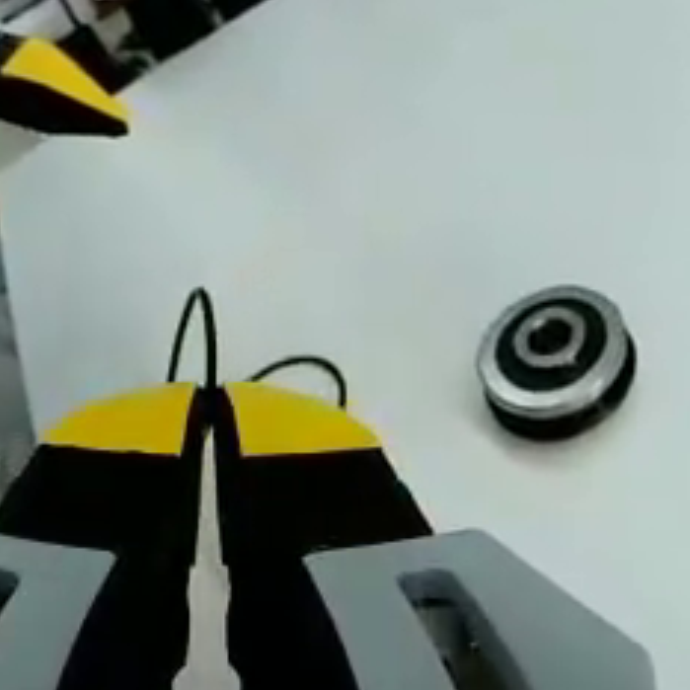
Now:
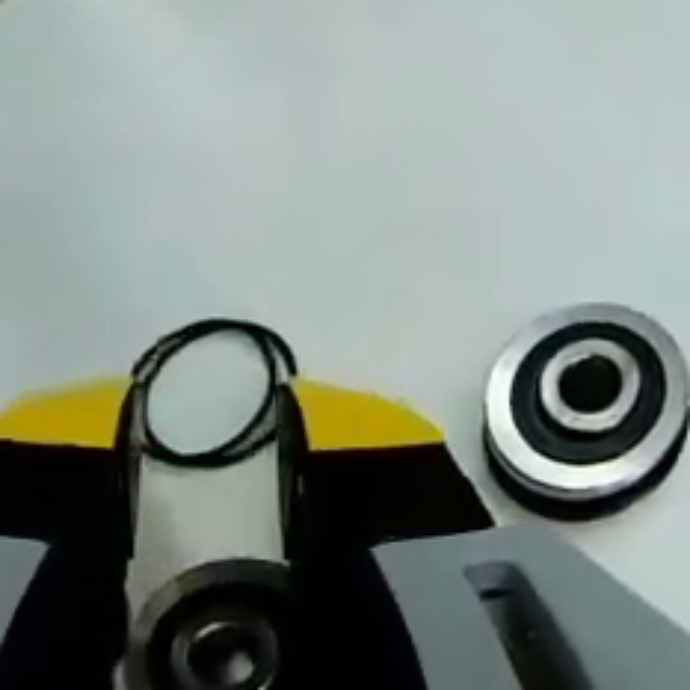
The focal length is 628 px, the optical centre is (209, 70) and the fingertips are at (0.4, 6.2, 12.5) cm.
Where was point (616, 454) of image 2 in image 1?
[576, 378]
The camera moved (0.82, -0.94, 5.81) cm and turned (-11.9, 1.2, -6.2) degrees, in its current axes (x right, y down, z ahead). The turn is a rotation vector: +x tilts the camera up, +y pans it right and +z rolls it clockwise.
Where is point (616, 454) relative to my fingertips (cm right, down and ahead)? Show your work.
Match in image 1: (576, 378)
Lens distortion: too large to triangulate
Estimated depth ≈ 7.6 cm
Right of the camera ≈ 7.0 cm
Down from the camera ≈ 6.6 cm
From the fingertips = (right, down, depth) - fingertips = (7.0, 6.6, 7.6) - (0.4, 6.2, 12.5) = (6.6, 0.4, -4.9) cm
Is that point where the fingertips would close? no
